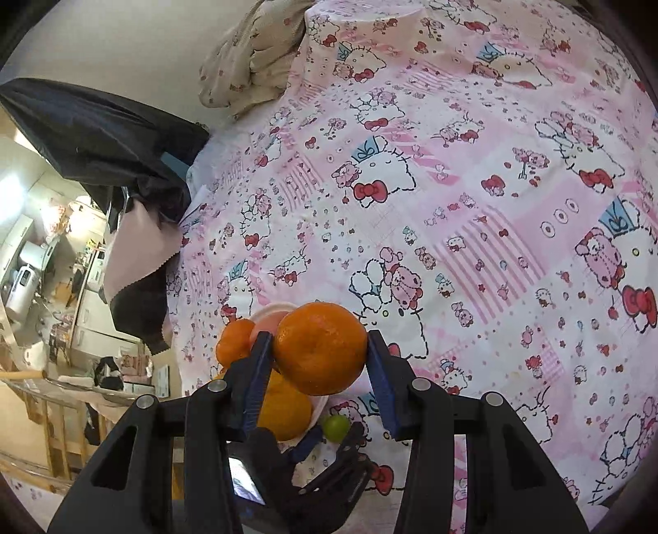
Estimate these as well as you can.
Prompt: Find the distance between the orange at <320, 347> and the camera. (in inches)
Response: About 4.1 in from the camera.

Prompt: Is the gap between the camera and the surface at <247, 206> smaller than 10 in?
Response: No

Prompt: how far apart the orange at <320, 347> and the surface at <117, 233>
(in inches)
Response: It's about 32.0 in.

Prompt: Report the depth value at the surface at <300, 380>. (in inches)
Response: Somewhere near 4.1 in.

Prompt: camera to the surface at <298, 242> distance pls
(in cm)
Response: Depth: 40.9 cm.

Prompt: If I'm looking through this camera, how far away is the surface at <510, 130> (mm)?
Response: The camera is 217 mm from the surface at <510, 130>.

